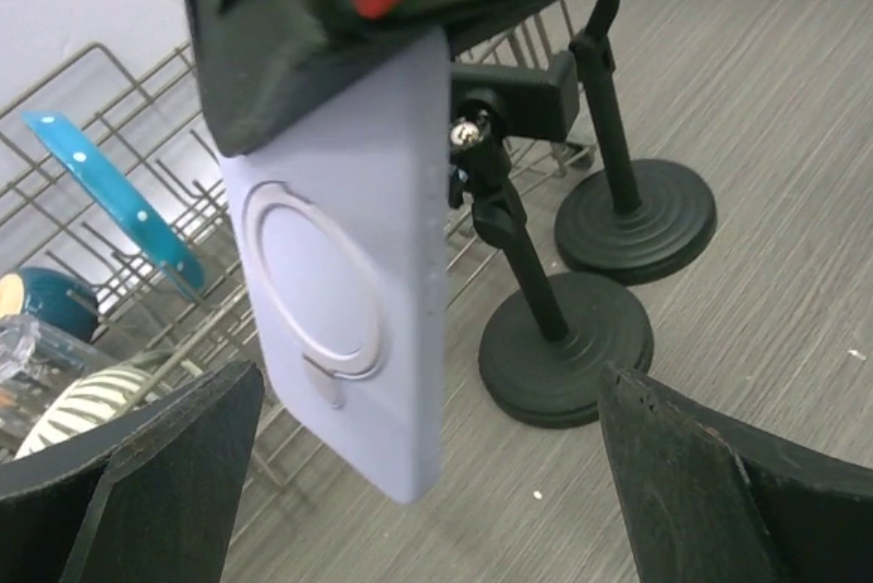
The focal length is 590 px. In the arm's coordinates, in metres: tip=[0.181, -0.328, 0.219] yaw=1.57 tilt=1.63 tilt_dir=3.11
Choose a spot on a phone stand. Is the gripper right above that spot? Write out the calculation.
Phone stand: at (640, 219)
Spot straight below the gripper: (429, 378)
Error right in the picture ≈ 0.079 m
Error up in the picture ≈ 0.226 m
Picture right, in the arm's axes = (cos(yaw), sin(yaw)) = (cos(1.57), sin(1.57)) = (0.001, 1.000)
Picture up, in the arm's axes = (-sin(yaw), cos(yaw)) = (-1.000, 0.001)
Move = error right × picture right + error up × picture up = 0.079 × (0.001, 1.000) + 0.226 × (-1.000, 0.001) = (-0.226, 0.079) m
Goal = tip + move = (0.181, -0.328) + (-0.226, 0.079) = (-0.045, -0.249) m
Distance to move = √((-0.226)² + 0.079²) = 0.239 m
Lined up (within 0.02 m)? 0.239 ≥ 0.02, so no
